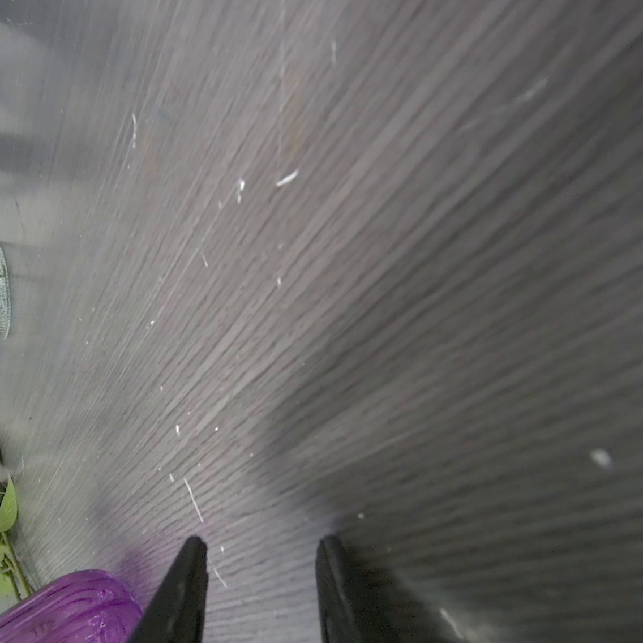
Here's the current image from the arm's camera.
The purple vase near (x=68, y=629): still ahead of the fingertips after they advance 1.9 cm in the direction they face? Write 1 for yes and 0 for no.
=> 1
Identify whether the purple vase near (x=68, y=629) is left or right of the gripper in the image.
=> Hmm, left.
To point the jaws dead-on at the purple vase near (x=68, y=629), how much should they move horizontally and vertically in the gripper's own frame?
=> Shift 8.7 cm to the left and 9.5 cm down.
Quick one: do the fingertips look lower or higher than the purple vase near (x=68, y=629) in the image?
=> In the image, the fingertips appear higher than the purple vase near (x=68, y=629).
